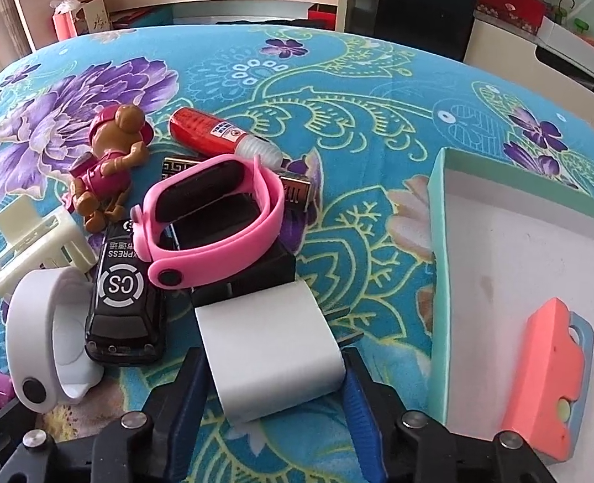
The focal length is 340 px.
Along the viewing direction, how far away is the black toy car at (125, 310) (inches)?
4.1 inches
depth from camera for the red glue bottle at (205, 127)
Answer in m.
0.187 meters
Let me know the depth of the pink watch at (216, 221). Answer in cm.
13.7 centimeters
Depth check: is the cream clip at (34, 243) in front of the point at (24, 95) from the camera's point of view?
yep
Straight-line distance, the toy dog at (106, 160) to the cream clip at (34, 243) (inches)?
2.4 inches
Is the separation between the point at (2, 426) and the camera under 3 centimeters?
nope
